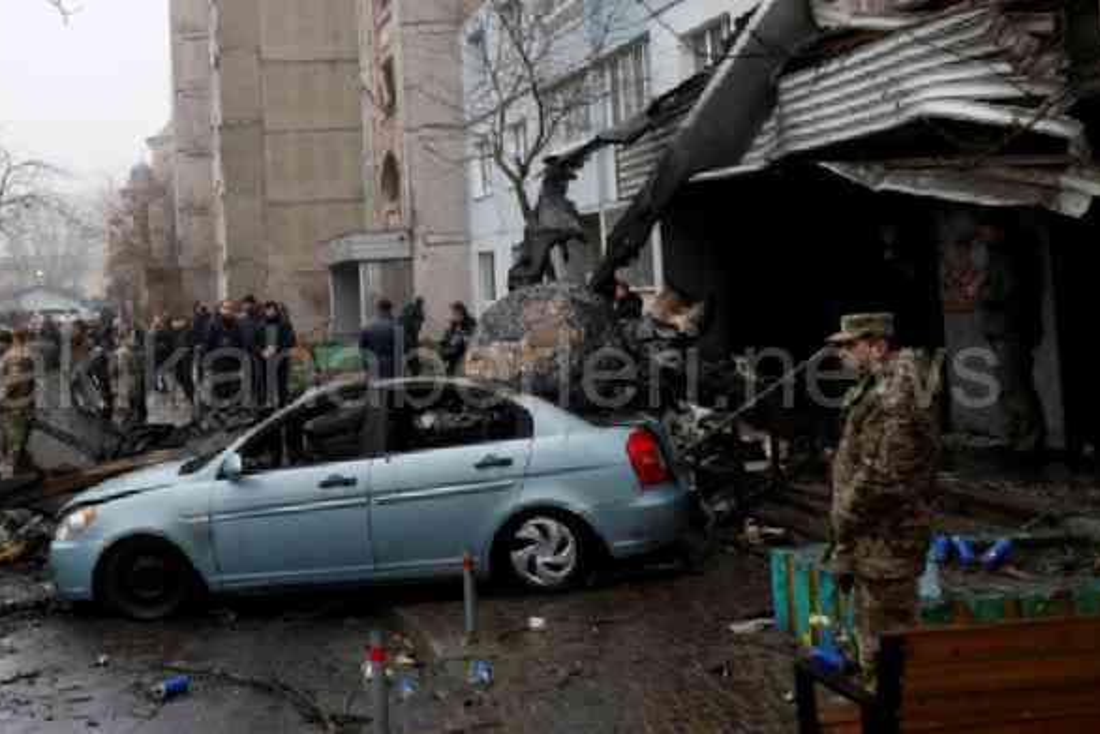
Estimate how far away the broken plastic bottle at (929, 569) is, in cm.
668.0
